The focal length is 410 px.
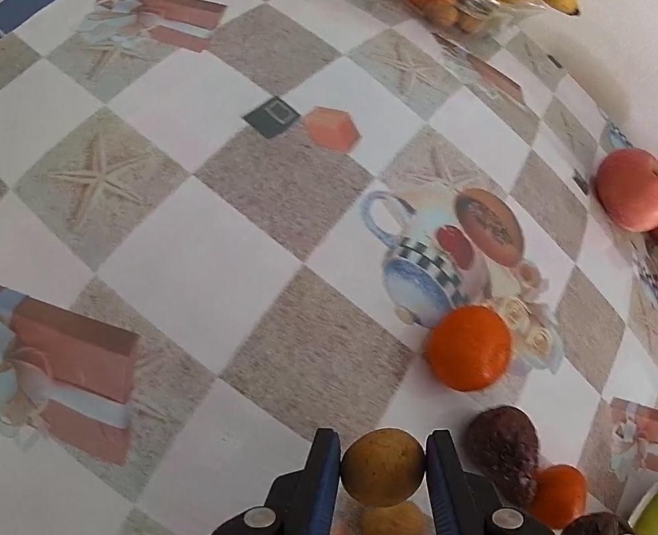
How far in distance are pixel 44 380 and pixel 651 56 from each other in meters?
0.526

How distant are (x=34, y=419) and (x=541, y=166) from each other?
0.322m

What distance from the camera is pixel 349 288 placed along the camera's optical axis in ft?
0.592

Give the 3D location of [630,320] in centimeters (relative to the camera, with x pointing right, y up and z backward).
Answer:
(22.0, -3.2, -24.0)

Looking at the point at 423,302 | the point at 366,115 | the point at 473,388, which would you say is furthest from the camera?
the point at 366,115

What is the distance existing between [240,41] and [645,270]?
0.358 m

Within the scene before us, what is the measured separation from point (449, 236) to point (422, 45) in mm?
156

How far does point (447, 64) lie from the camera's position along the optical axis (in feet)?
0.859

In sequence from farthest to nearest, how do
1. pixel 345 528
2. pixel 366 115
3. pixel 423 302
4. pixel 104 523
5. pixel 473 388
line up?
1. pixel 366 115
2. pixel 423 302
3. pixel 473 388
4. pixel 345 528
5. pixel 104 523

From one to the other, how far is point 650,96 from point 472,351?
38.8 centimetres

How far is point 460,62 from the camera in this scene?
27.2 centimetres

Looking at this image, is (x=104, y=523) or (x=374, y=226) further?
(x=374, y=226)

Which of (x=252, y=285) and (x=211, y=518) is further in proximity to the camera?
(x=252, y=285)

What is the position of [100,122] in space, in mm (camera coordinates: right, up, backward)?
(-111, 73, -167)

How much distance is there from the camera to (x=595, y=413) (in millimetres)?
207

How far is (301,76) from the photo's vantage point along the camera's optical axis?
0.211 meters

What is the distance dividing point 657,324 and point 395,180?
0.841 ft

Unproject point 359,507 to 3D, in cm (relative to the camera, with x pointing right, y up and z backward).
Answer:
(1.1, -9.7, -14.6)

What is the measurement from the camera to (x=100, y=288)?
0.145m

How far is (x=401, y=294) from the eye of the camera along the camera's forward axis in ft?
0.616

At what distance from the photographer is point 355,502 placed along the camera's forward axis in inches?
5.78

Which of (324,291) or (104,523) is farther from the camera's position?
(324,291)

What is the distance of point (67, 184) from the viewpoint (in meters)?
0.152
